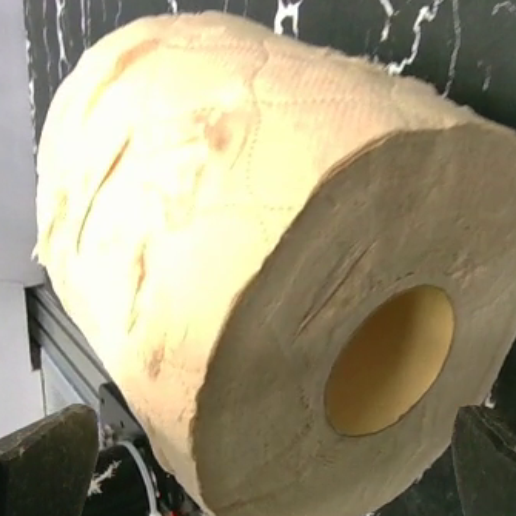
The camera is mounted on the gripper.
<question>Quick one: lateral offset from the jaws to the core (m)? No need to be exact. Count right as positive.</question>
<answer>0.03</answer>
<question>Please estimate the fingertips' distance from the tan paper towel roll. I need it in m. No need to be exact.</question>
<answer>0.06</answer>
